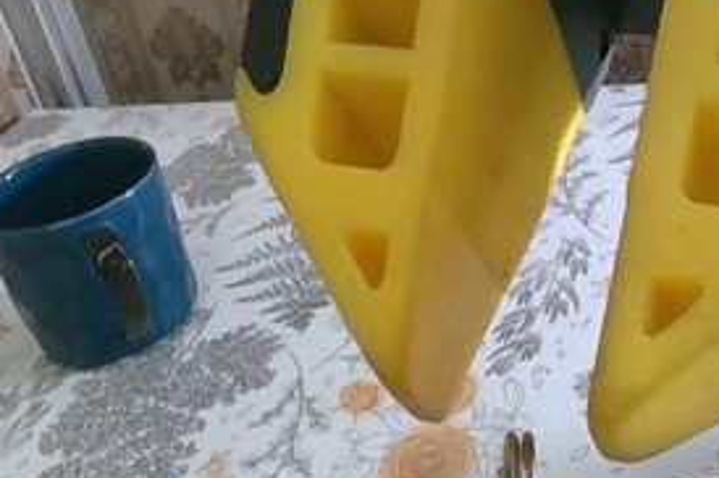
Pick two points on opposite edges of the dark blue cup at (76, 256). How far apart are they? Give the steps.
True span ≈ 8.0 cm
Edge pixels: (7, 282), (174, 220)
Span in pixels = √((174 - 7)² + (282 - 220)²) = 178 px
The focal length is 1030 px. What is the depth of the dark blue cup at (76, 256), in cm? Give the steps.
Distance from the camera = focal length · true span / span in pixels = 1030 · 8.0 / 178 = 46.3 cm
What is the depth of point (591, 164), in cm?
60.5
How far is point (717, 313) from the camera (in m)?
0.093
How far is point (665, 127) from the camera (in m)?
0.097
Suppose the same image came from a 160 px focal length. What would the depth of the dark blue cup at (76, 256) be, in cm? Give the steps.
Distance from the camera = focal length · true span / span in pixels = 160 · 8.0 / 178 = 7.2 cm
